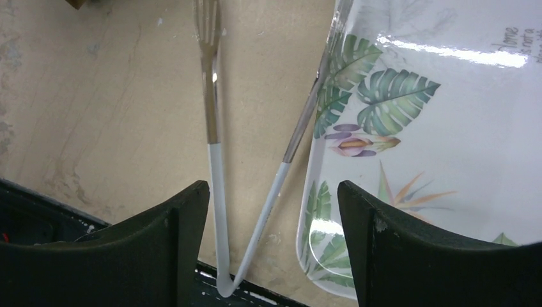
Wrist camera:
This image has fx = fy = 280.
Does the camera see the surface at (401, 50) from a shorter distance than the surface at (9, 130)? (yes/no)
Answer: yes
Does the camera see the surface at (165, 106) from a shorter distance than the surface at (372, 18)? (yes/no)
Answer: no
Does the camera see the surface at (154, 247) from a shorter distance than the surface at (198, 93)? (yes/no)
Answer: yes
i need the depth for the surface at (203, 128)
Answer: 277 millimetres
